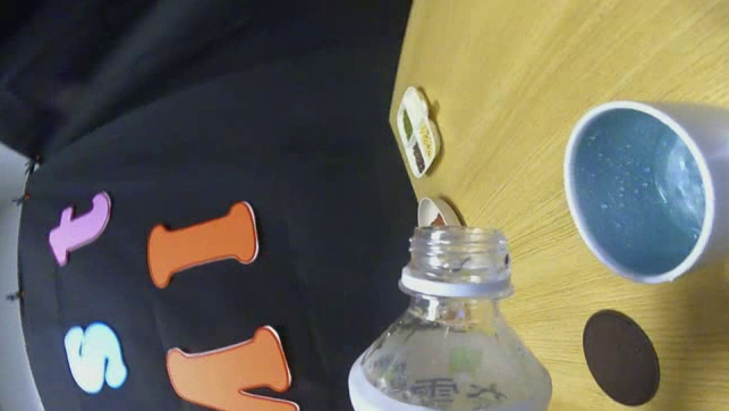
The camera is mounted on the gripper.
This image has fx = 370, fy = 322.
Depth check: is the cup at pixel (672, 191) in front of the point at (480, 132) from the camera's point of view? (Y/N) Y
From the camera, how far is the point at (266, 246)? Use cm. The depth is 84.4cm.
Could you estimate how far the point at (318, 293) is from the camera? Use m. The depth is 0.787m.
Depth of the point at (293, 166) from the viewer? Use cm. 93.5cm from the camera.
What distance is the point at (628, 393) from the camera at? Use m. The camera is 0.251m from the point at (628, 393).
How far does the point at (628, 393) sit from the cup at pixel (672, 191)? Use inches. I'd say 9.5in.
